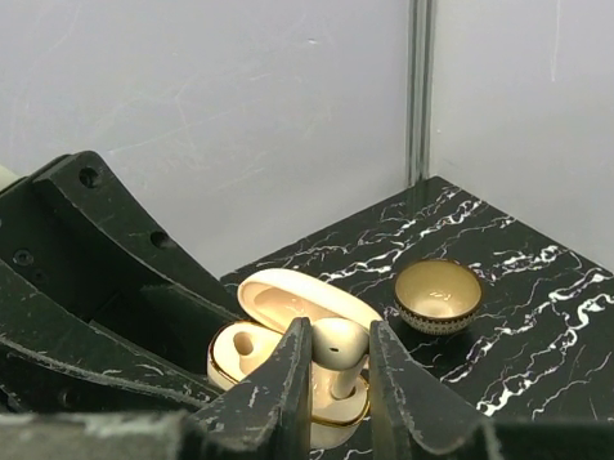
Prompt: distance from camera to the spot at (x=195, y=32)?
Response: 24.7 inches

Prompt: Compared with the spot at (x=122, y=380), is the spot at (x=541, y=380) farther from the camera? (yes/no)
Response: yes

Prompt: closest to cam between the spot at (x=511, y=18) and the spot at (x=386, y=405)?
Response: the spot at (x=386, y=405)

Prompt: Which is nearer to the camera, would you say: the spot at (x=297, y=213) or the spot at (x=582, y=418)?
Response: the spot at (x=582, y=418)

